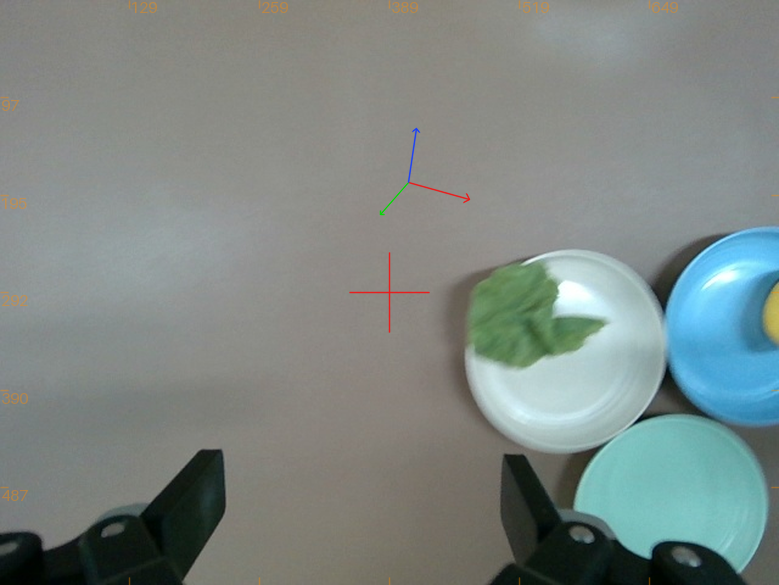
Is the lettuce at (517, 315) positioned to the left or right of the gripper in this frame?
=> right
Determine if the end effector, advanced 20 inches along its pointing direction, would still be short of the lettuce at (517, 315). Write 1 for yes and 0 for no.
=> 0
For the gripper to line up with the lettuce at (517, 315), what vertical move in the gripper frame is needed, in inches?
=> 0.8 up
